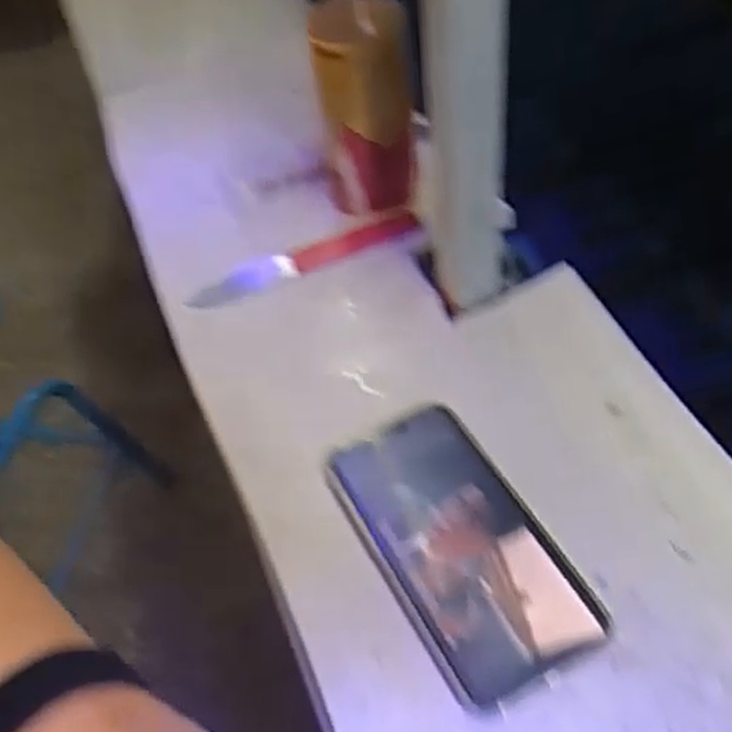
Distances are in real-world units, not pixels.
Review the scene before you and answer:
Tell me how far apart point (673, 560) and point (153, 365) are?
4.059 feet

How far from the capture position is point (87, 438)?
1291mm

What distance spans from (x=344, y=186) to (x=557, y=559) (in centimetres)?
30.9

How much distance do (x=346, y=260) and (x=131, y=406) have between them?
1.034 metres

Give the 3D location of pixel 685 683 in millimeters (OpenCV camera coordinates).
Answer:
(146, 145, 394)

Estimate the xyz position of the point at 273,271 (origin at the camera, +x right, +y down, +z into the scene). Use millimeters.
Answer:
(-66, -67, 603)

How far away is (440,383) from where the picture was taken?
0.518 m

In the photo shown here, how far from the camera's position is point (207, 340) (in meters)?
0.566

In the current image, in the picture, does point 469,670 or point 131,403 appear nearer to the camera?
point 469,670

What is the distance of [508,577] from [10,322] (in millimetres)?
1453

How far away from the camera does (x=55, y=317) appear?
163.9cm

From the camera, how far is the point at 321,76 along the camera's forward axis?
22.64 inches

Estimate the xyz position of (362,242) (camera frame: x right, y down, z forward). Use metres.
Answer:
(-0.003, -0.089, 0.610)

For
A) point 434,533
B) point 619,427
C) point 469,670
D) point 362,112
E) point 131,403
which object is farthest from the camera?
point 131,403

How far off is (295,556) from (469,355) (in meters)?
0.160

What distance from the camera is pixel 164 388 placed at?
152.2 centimetres

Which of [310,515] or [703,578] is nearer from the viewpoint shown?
[703,578]

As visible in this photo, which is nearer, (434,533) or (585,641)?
(585,641)

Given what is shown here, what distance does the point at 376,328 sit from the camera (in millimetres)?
562

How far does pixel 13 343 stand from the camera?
159.4cm

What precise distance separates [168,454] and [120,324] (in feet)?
0.870

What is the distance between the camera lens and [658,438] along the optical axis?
1.591 feet

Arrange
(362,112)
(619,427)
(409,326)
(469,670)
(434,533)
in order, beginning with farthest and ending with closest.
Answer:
(362,112)
(409,326)
(619,427)
(434,533)
(469,670)
